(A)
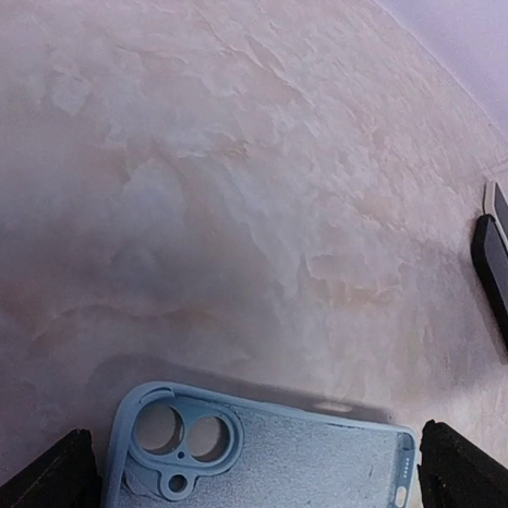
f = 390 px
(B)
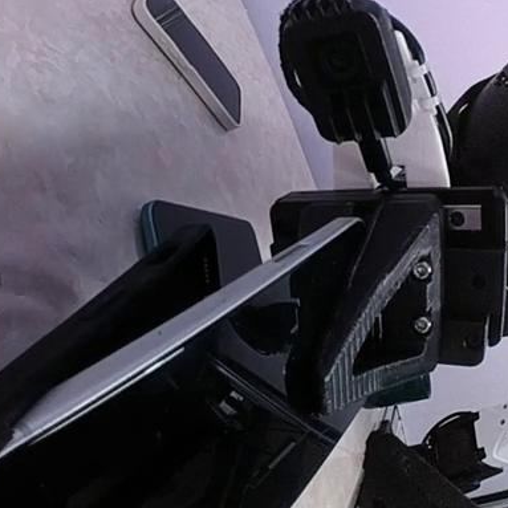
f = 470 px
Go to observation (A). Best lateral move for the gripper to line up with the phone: right.
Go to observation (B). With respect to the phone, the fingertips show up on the right side of the frame.
